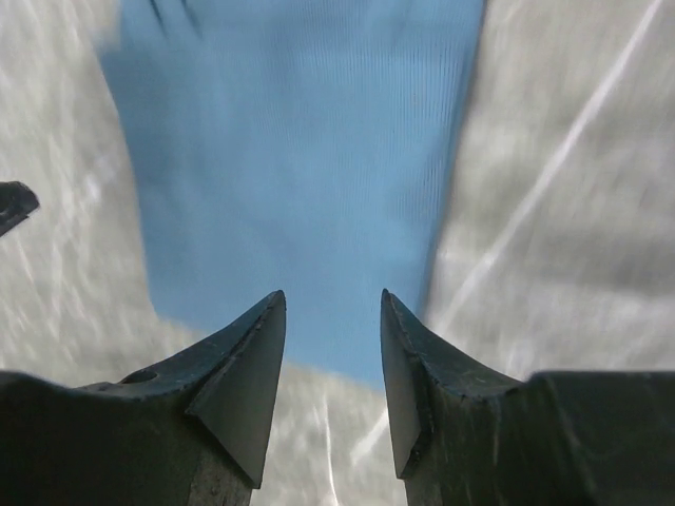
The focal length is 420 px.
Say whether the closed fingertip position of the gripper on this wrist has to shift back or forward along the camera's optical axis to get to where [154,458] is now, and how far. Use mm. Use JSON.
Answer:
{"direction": "back", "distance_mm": 93}

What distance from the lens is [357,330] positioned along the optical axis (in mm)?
243

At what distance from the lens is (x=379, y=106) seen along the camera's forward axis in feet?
0.66

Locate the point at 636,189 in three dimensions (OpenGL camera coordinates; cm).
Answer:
(12.0, 2.6, -16.9)

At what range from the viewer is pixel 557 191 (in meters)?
0.18

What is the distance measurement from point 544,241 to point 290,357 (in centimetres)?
16.7

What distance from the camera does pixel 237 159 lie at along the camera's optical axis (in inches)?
9.45

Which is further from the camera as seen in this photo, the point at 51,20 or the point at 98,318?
the point at 98,318

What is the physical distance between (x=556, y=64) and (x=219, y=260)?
8.35 inches

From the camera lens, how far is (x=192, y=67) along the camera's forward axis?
23.4 centimetres

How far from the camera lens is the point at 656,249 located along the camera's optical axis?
0.17 m

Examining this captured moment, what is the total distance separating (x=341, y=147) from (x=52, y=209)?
0.25 metres

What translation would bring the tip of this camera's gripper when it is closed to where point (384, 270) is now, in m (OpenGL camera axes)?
(0.026, 0.008, -0.075)

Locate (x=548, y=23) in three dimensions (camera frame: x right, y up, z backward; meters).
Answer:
(0.081, 0.091, -0.164)

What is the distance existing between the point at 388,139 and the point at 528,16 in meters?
0.08

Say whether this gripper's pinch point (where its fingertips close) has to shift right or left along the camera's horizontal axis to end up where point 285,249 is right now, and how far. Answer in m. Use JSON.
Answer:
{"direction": "left", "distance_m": 0.031}

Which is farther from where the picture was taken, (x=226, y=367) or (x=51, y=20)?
(x=51, y=20)

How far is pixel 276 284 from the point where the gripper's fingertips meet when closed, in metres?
0.11

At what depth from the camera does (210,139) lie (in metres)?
0.24

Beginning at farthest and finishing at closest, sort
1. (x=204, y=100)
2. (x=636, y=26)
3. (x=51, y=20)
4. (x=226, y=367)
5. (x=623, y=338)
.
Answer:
(x=51, y=20), (x=204, y=100), (x=623, y=338), (x=636, y=26), (x=226, y=367)

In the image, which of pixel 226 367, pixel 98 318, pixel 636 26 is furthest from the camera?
pixel 98 318

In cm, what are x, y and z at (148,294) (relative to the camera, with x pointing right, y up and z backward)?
(-14.7, -3.2, -30.6)

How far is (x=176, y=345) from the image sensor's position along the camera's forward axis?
30.9 centimetres

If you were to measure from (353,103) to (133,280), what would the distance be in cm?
21.5

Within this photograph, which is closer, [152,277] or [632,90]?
[632,90]

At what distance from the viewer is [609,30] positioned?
15.7cm

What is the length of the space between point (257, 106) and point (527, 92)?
0.445 feet
